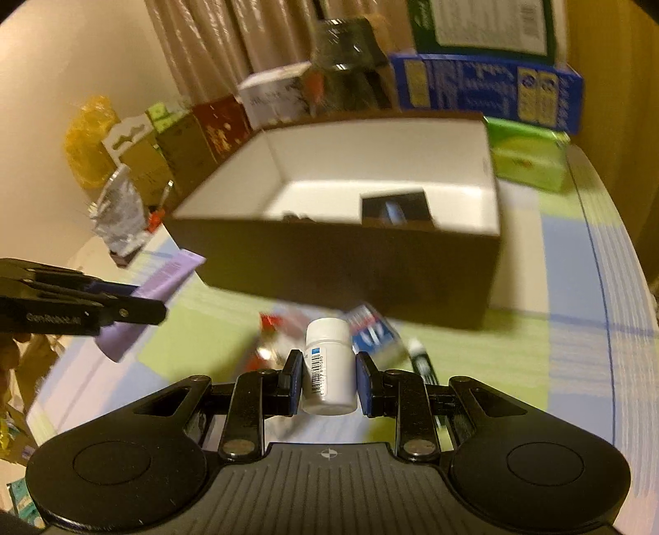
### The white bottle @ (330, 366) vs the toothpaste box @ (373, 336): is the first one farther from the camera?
No.

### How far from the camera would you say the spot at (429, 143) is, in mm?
371 millimeters.

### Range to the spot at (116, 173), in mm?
931 millimeters.

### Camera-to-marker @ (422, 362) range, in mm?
244 millimeters.

